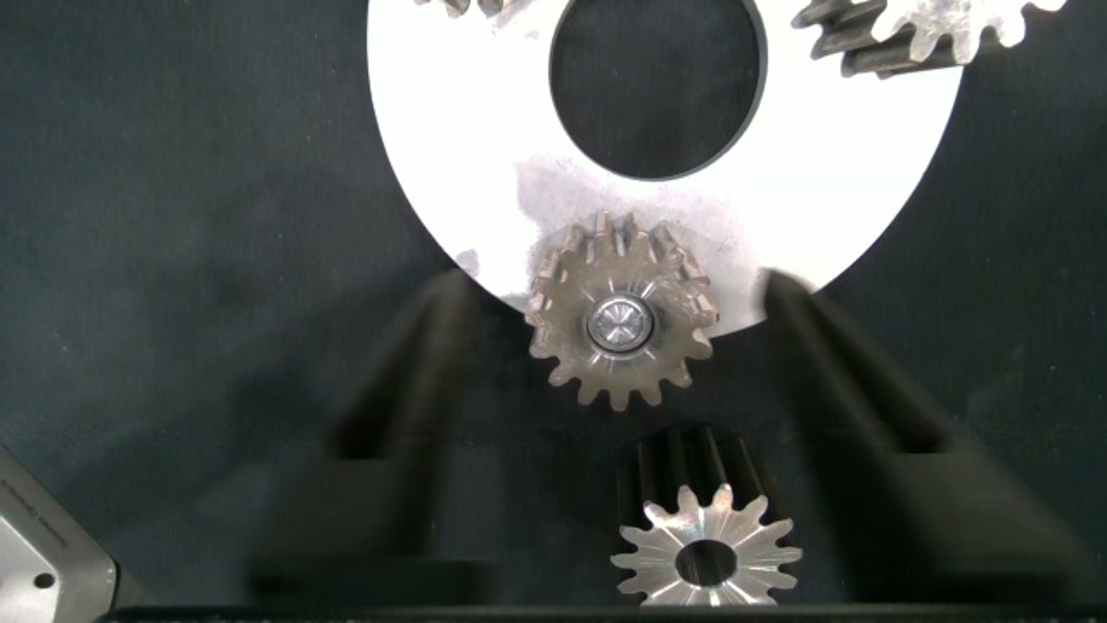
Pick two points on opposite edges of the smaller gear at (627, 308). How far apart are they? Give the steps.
Real size ~ 3.5 cm
Opposite edges: (551, 358), (696, 264)
Size in pixels = sqrt((696 - 551)**2 + (358 - 264)**2) = 173 px
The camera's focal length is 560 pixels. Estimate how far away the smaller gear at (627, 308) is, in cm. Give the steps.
Distance from the camera = focal length * real size / size in pixels = 560 * 3.5 / 173 = 11.3 cm
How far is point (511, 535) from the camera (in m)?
0.19
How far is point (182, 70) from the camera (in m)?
0.14
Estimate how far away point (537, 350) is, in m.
0.12
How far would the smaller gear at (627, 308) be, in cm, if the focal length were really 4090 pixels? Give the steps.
Distance from the camera = focal length * real size / size in pixels = 4090 * 3.5 / 173 = 82.7 cm
